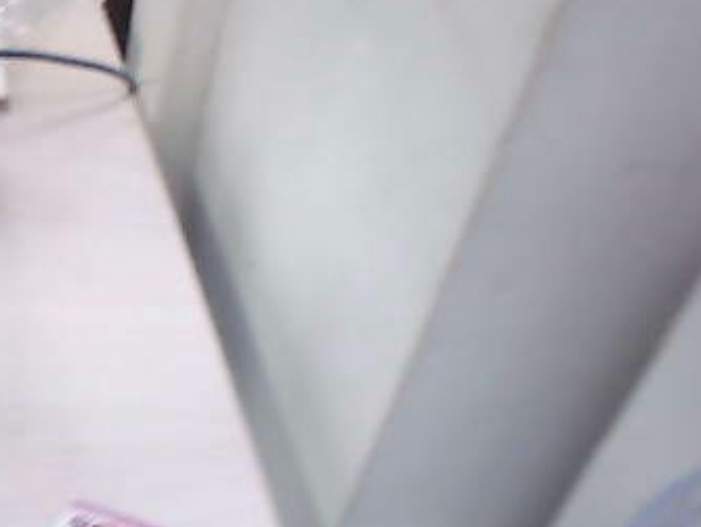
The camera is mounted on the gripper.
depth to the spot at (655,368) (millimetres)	327
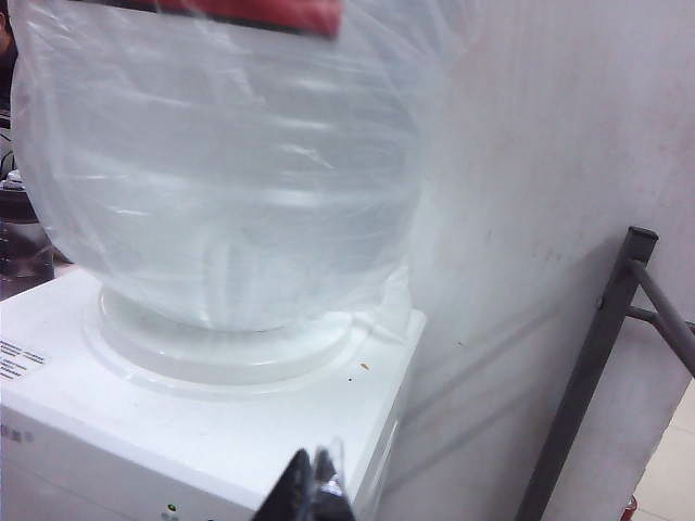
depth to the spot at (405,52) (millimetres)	245
